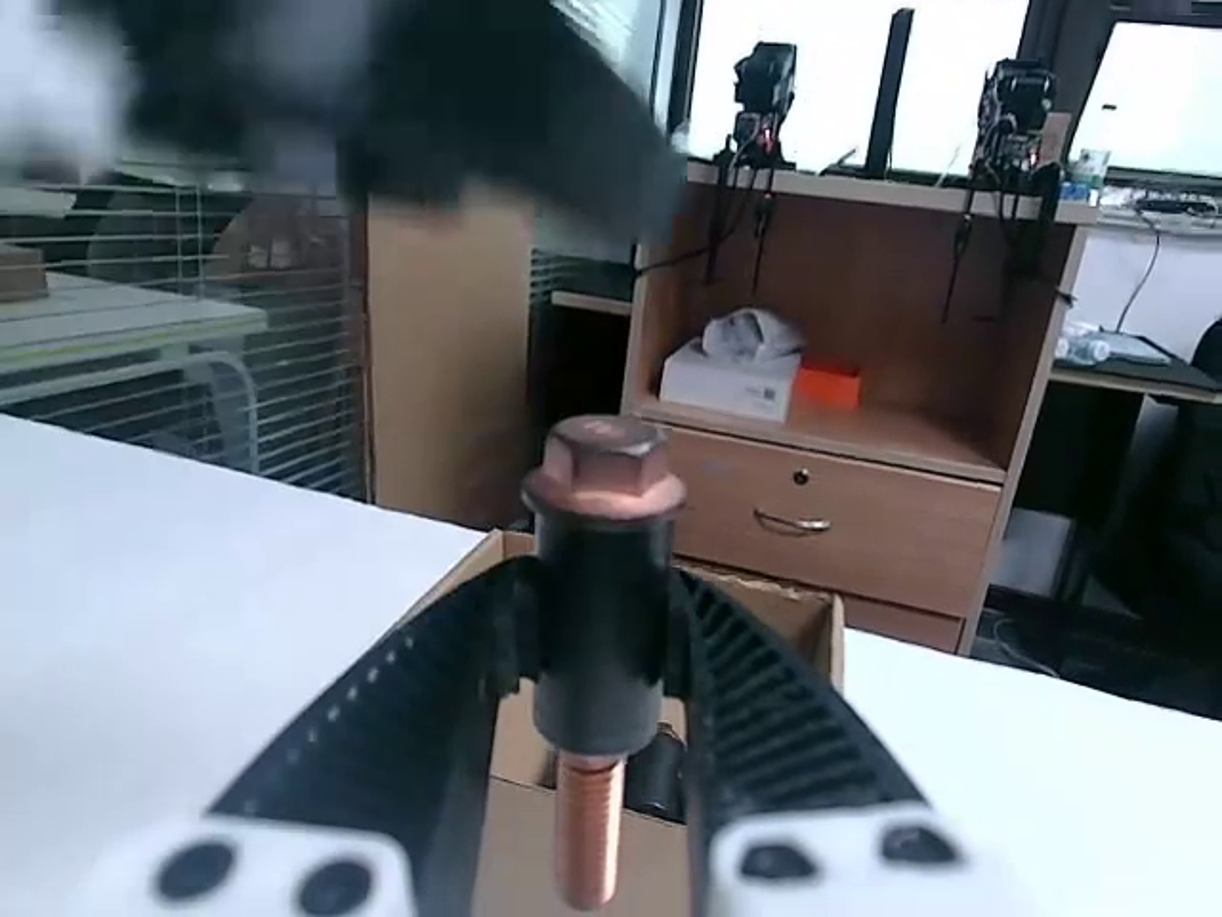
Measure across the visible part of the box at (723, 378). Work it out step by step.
Real size ≈ 14.9 cm
Edge pixels: (664, 371), (791, 388)
Apparent size = √((791 - 664)² + (388 - 371)²) = 128 px
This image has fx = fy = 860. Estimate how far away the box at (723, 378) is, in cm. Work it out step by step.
Distance from the camera = focal length · real size / apparent size = 860 · 14.9 / 128 = 100.1 cm
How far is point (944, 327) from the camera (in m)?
1.08
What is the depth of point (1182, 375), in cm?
110.7
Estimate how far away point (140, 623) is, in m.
0.36
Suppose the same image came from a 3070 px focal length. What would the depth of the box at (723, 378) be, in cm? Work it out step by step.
Distance from the camera = focal length · real size / apparent size = 3070 · 14.9 / 128 = 357.4 cm
